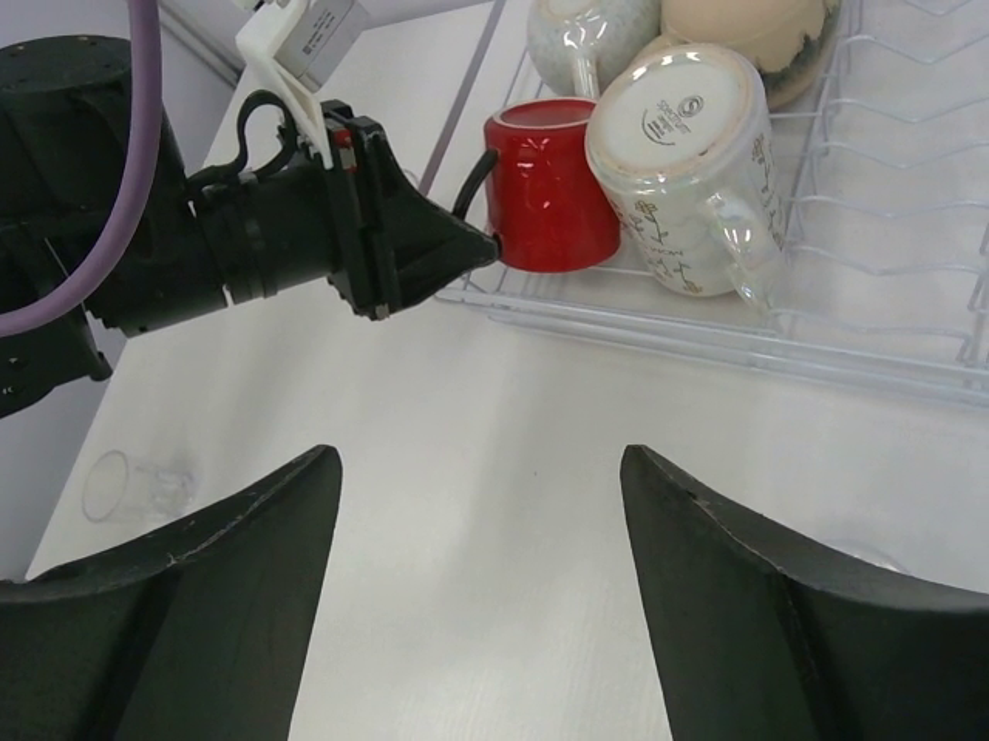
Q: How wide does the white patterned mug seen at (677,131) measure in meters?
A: 0.083 m
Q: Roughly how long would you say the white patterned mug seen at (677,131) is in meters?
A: 0.136 m
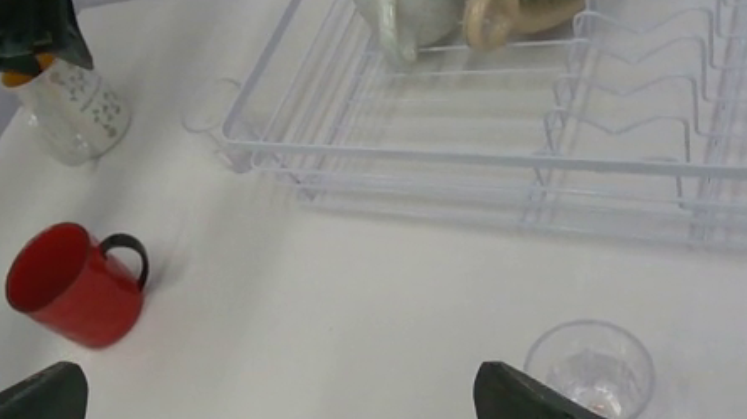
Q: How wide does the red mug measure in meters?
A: 0.114 m
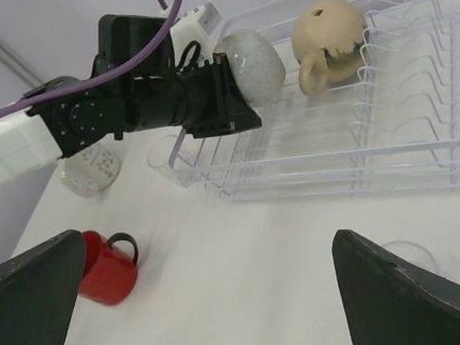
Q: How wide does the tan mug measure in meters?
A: 0.090 m
